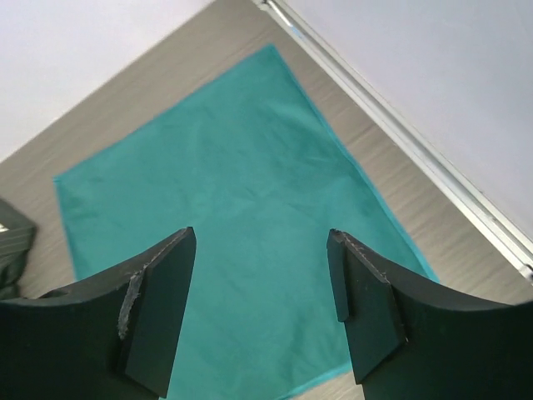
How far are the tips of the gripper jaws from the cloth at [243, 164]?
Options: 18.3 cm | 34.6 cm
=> 34.6 cm
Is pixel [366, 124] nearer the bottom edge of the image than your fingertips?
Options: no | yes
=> no
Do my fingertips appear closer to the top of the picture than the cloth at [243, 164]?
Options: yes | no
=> no
